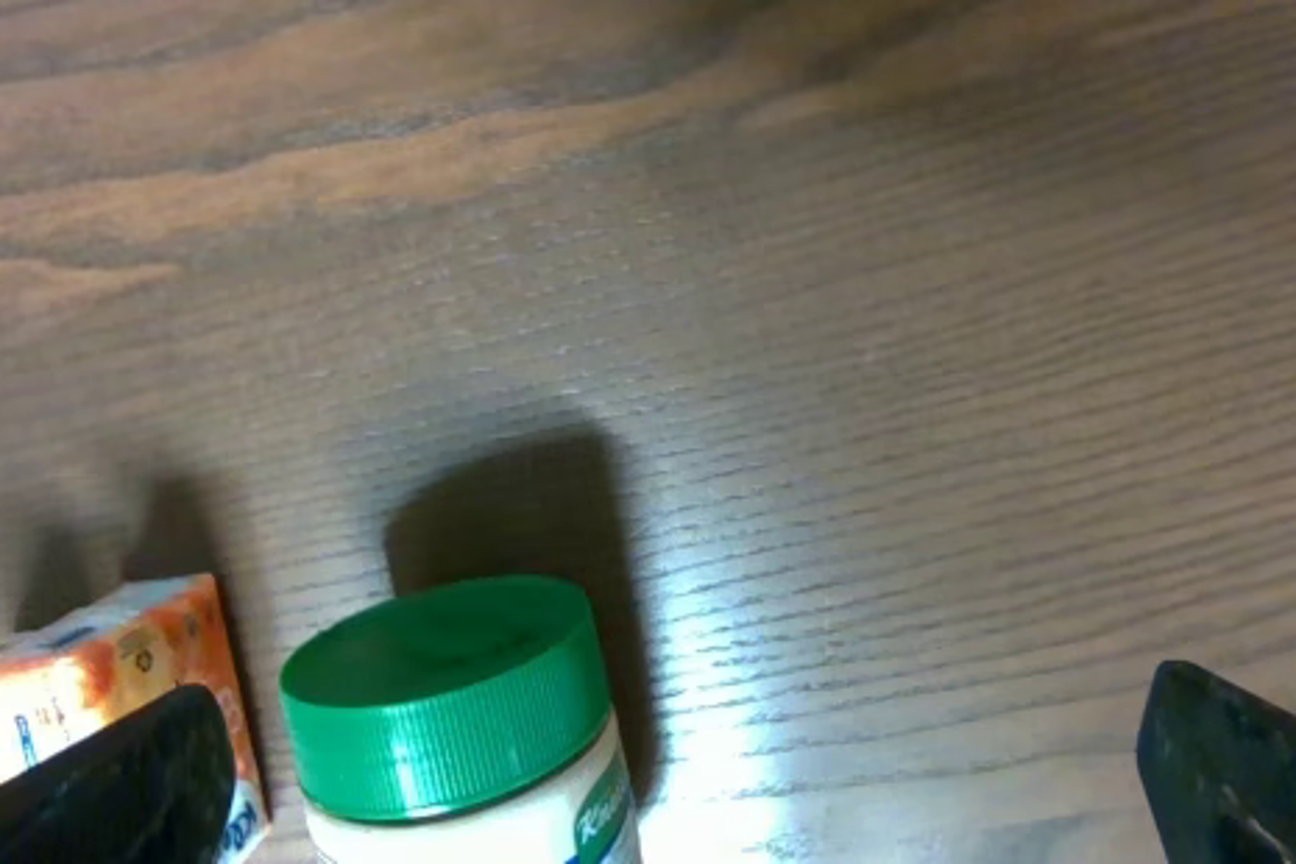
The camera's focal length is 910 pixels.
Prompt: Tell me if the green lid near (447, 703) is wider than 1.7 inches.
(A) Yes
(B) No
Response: A

